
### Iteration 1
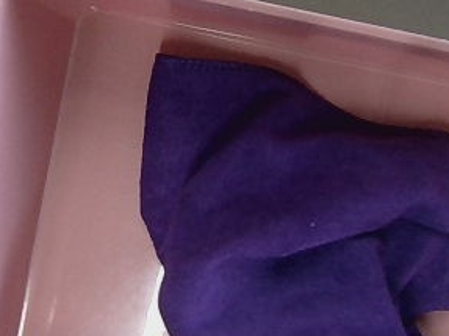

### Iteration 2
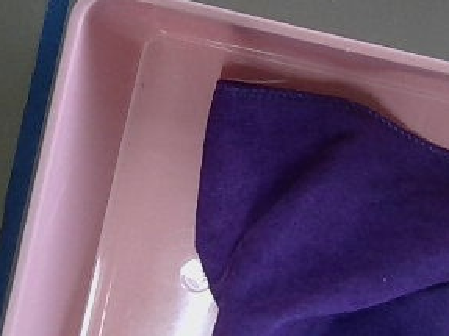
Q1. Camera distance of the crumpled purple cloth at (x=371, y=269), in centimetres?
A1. 31.1 cm

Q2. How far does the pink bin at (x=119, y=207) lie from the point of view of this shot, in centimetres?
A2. 35.7 cm

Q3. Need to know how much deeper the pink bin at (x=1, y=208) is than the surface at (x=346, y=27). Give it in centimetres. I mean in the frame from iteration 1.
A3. 5.3 cm

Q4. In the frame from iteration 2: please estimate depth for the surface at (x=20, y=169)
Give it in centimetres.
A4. 36.2 cm

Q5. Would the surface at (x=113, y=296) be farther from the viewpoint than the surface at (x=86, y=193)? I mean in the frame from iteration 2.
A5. Yes

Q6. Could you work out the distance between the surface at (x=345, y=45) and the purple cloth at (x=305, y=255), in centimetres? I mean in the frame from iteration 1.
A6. 10.4 cm

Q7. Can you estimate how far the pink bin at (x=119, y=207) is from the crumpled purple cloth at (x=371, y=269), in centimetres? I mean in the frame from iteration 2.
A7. 12.5 cm

